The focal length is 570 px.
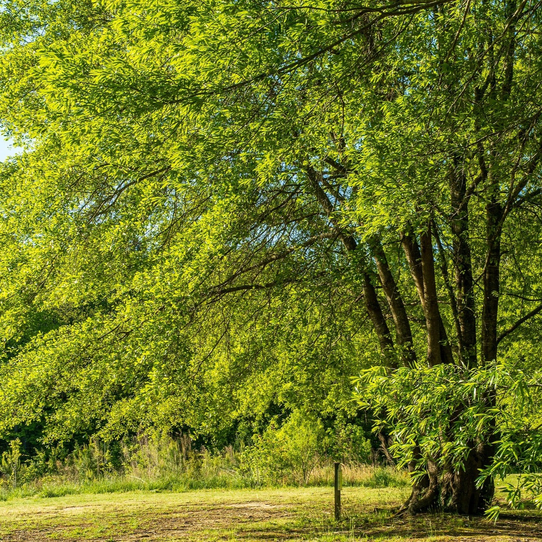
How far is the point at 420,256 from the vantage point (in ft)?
26.2

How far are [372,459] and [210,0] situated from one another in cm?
1412

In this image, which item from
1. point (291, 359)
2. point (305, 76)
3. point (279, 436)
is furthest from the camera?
point (279, 436)

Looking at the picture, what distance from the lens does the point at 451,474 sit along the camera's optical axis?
7.84m

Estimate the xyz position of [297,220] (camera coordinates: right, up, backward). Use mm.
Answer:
(391, 745, -8336)

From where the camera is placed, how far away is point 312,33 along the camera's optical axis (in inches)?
157

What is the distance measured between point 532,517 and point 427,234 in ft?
14.1

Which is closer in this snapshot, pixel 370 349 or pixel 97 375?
pixel 97 375

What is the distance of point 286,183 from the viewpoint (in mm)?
8047

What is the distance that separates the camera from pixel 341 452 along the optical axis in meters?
14.1

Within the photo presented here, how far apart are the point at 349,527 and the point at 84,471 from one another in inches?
387

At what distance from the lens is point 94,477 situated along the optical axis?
14750mm

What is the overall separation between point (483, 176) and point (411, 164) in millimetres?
2945

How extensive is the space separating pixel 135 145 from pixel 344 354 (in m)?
5.25

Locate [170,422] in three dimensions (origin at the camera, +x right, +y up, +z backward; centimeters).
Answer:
(-159, -240, -895)

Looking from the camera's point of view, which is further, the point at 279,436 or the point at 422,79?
the point at 279,436

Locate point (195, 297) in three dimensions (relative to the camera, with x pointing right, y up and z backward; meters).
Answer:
(-0.85, -0.30, -6.31)

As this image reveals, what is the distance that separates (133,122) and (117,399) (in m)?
6.37

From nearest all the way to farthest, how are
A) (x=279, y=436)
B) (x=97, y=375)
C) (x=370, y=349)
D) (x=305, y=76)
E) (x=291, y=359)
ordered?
(x=305, y=76)
(x=97, y=375)
(x=291, y=359)
(x=370, y=349)
(x=279, y=436)

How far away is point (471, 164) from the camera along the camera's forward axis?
6.68 meters

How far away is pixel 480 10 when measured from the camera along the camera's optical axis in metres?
5.89

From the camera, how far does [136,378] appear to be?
6.51 meters

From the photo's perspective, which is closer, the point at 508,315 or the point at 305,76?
the point at 305,76
